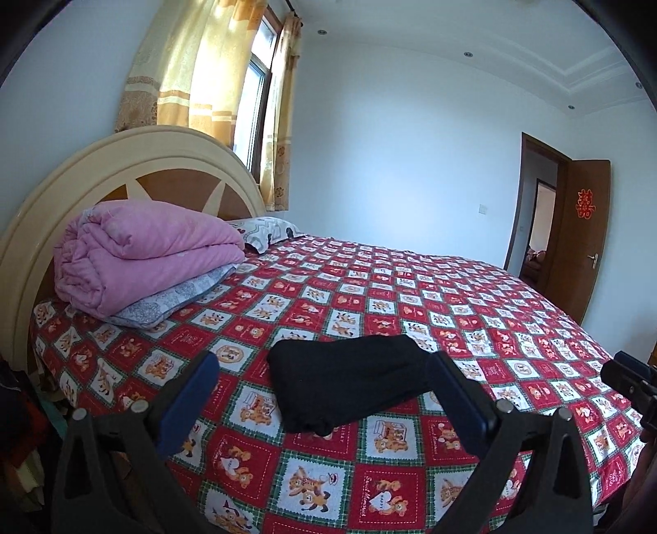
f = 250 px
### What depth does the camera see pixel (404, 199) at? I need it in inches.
86.2

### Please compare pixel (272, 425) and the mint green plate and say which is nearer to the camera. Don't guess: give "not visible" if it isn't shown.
not visible

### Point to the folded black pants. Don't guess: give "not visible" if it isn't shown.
(349, 384)

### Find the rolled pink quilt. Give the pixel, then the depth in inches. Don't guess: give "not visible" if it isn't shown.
(144, 255), 16.2 inches

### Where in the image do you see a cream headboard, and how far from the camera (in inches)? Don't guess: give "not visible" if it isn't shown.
(136, 164), 24.6 inches

